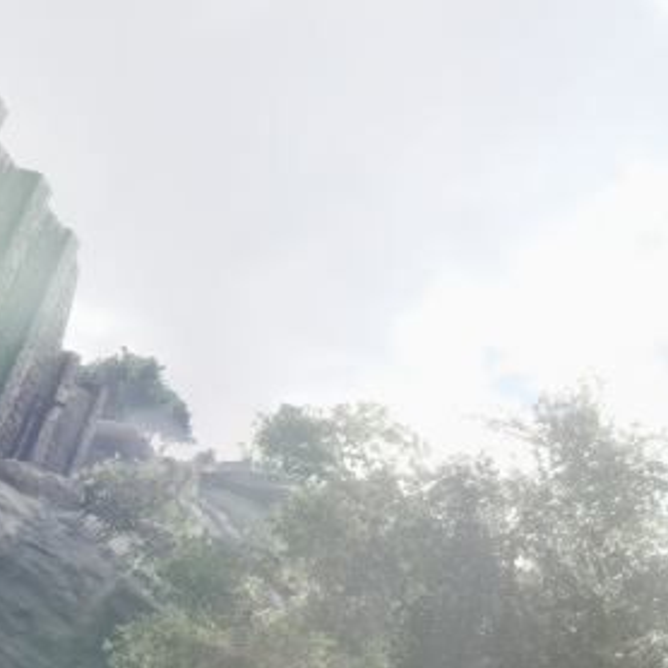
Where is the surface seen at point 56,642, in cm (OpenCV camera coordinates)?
(-625, 686, 1669)

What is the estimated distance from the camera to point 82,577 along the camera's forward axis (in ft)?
59.1

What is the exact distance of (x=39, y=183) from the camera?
30281 millimetres

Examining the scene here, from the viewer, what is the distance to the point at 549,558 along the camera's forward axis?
9.34 m

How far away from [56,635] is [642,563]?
39.9ft

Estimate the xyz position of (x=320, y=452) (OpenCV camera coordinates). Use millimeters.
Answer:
(-243, 1428, 9622)

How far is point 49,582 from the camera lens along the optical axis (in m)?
17.4

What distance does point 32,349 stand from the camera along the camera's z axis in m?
32.8

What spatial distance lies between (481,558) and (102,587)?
486 inches

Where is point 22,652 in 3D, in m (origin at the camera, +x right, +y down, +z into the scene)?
(-6.90, 6.99, 16.37)

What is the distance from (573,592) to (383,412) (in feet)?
9.50

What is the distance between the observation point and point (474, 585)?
29.7 ft

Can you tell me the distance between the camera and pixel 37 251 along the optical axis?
3202cm

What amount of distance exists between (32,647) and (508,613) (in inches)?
467

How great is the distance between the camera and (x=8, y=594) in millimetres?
16920

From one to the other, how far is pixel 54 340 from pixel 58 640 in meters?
21.3

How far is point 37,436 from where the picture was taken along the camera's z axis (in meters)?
35.3
